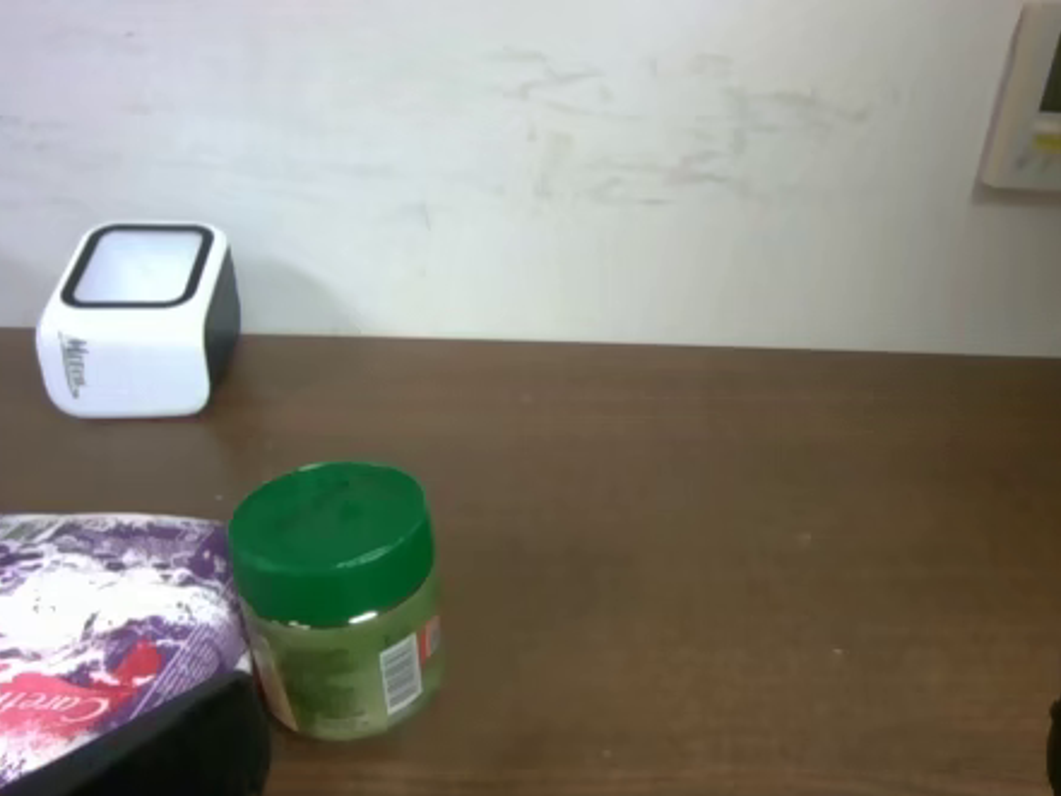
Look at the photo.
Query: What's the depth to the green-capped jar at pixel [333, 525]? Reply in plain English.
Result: The estimated depth of the green-capped jar at pixel [333, 525] from the camera is 26.6 cm.
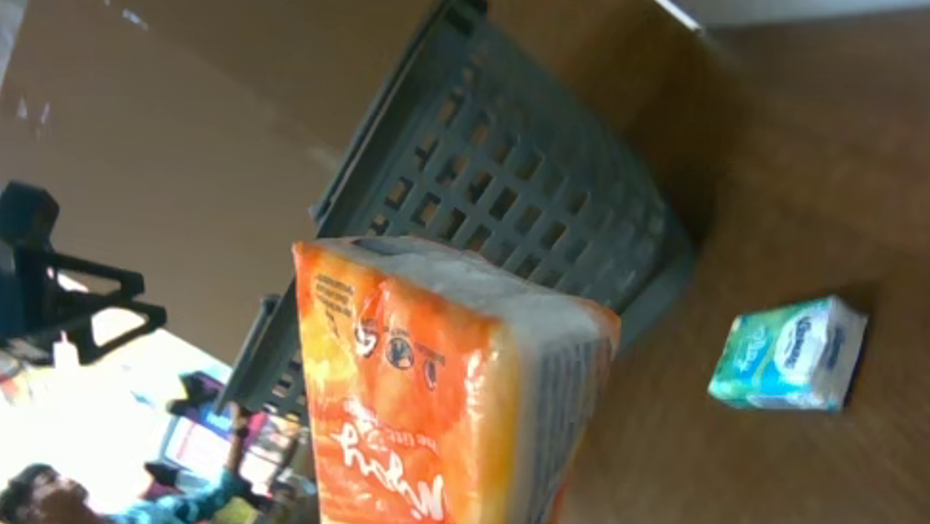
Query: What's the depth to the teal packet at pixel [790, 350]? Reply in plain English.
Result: The estimated depth of the teal packet at pixel [790, 350] from the camera is 32.4 cm.
